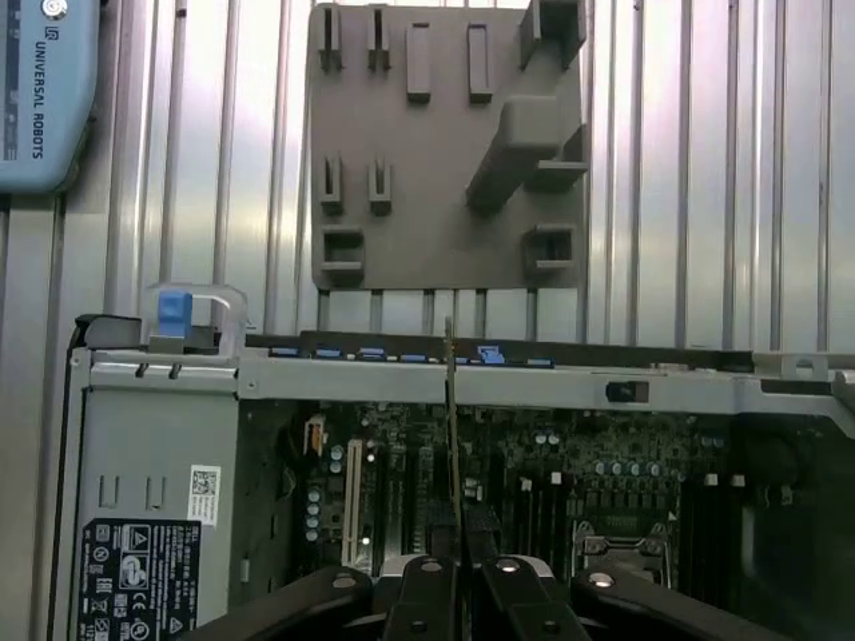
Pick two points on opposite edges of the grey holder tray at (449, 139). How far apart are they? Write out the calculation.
Real size: about 20.0 cm
Edges: (312, 148), (587, 142)
Apparent size = sqrt((587 - 312)^2 + (148 - 142)^2) = 275 px
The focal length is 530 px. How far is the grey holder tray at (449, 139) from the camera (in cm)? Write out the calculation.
Depth = focal length * real size / apparent size = 530 * 20.0 / 275 = 38.5 cm
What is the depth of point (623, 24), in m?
0.42
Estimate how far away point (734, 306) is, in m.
0.42
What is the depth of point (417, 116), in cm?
40.0
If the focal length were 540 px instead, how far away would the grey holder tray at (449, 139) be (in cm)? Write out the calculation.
Depth = focal length * real size / apparent size = 540 * 20.0 / 275 = 39.3 cm
